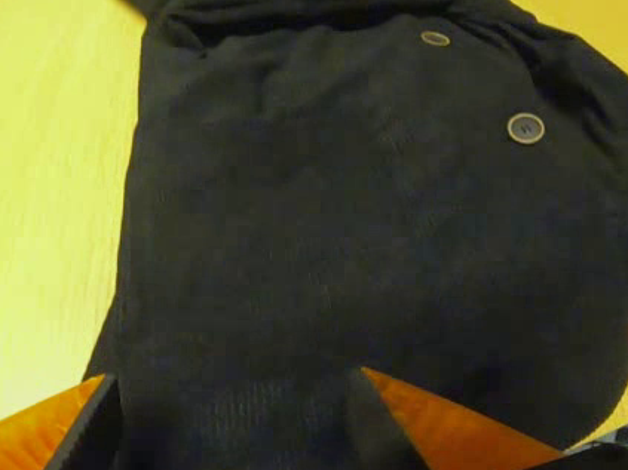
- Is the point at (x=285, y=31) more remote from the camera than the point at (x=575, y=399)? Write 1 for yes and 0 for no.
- 1
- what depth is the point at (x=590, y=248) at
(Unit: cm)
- About 18.9 cm from the camera.
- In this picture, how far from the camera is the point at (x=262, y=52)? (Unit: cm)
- The depth is 26.5 cm.
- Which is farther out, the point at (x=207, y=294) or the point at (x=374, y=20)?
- That's the point at (x=374, y=20).
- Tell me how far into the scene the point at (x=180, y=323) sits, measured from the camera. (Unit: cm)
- Around 16.8 cm.
